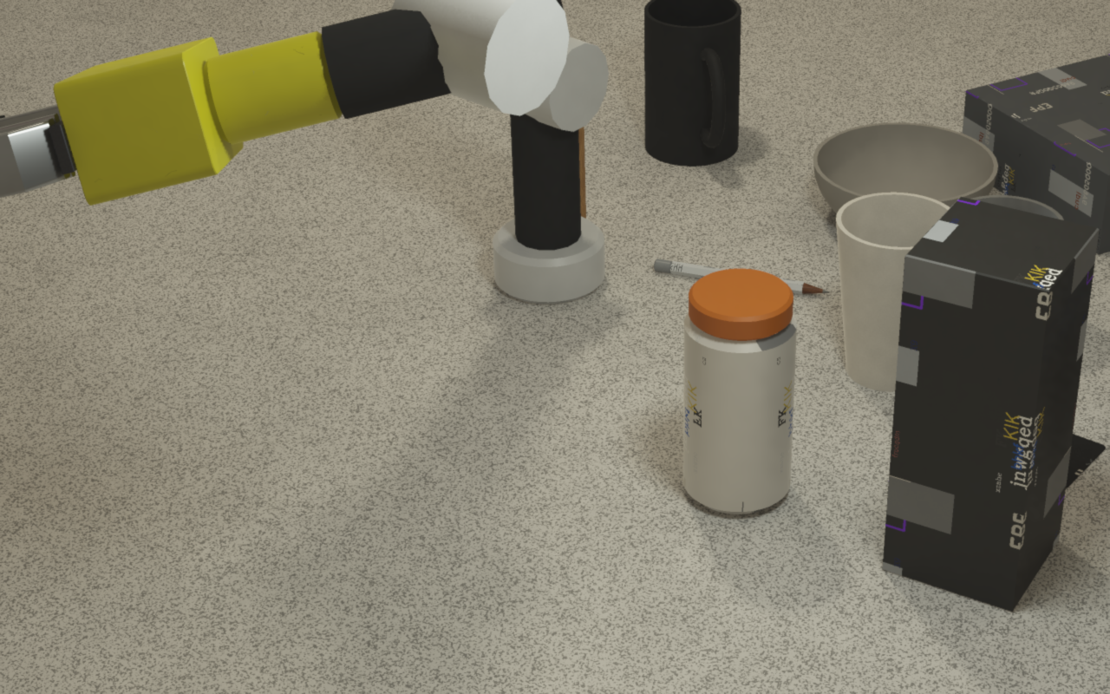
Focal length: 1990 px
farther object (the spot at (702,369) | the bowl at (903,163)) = the bowl at (903,163)
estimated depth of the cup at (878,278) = 120 cm
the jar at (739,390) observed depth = 109 cm
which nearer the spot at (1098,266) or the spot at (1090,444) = the spot at (1090,444)
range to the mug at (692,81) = 149 cm
